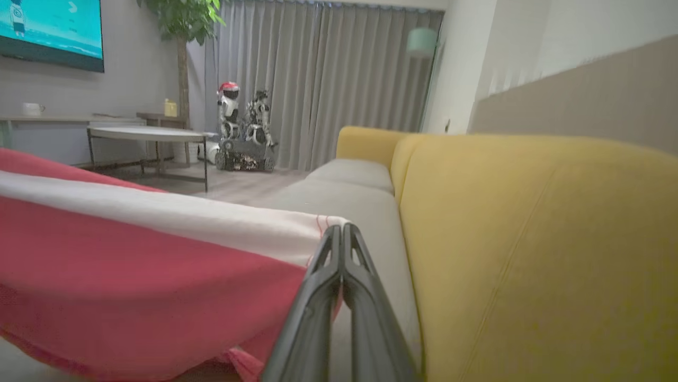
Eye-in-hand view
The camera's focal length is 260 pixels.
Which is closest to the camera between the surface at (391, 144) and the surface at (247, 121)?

the surface at (391, 144)

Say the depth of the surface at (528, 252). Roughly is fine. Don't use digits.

two hundred ninety-seven millimetres

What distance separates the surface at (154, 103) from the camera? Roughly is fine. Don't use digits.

two thousand seven hundred fifty millimetres

